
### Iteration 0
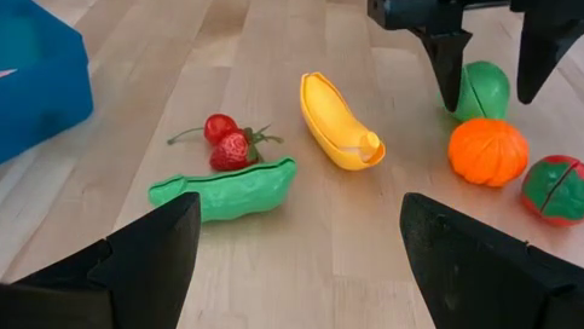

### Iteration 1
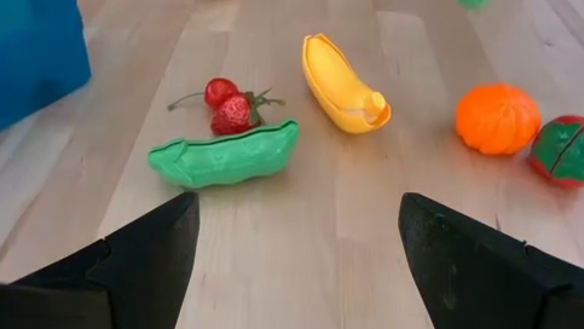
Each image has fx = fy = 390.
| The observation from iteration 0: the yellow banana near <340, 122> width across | 3.3 cm |
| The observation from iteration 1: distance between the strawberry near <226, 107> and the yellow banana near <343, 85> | 8.1 cm |
